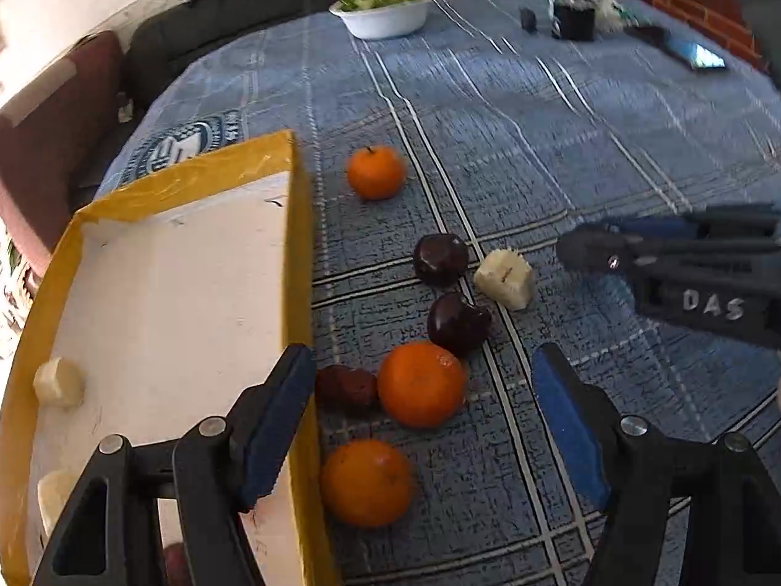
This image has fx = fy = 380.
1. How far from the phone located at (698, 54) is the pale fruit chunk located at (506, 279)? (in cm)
around 47.0 centimetres
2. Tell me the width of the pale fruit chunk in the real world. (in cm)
around 2.9 centimetres
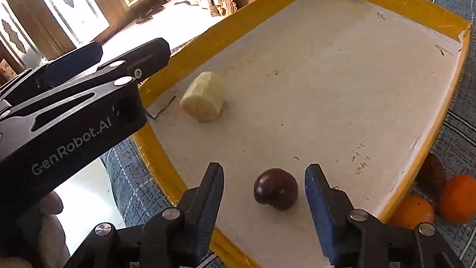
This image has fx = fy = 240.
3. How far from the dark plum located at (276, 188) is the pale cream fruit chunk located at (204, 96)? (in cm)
around 9.4 centimetres
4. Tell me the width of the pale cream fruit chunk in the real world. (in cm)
around 3.5 centimetres
